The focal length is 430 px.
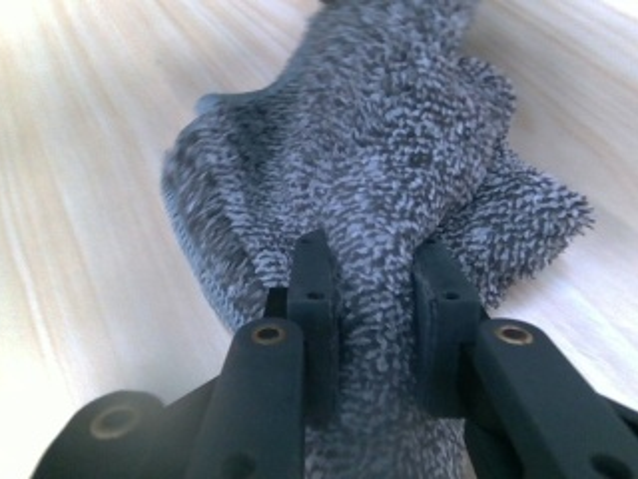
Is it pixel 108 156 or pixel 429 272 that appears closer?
pixel 429 272

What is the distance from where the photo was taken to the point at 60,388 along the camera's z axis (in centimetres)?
14.6

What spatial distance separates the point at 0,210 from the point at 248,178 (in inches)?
5.61

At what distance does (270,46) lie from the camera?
0.184 m

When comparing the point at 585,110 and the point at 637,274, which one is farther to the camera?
the point at 585,110

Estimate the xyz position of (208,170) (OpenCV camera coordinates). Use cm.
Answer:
(-3.0, -1.9, 12.0)

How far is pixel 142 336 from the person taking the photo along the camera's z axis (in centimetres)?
14.5

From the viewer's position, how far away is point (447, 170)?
0.087 m

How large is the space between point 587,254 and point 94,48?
237 mm

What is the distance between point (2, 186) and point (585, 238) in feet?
0.762

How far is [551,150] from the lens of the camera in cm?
13.1

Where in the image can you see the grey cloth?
(373, 150)

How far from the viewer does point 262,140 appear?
122 mm

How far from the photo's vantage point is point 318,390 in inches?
2.83

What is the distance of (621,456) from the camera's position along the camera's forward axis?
45 millimetres

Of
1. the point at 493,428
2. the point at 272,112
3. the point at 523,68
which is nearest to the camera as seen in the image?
the point at 493,428

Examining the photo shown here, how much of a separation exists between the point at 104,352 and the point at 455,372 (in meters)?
0.122

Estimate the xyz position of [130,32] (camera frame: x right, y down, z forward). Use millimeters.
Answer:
(-94, -104, 217)
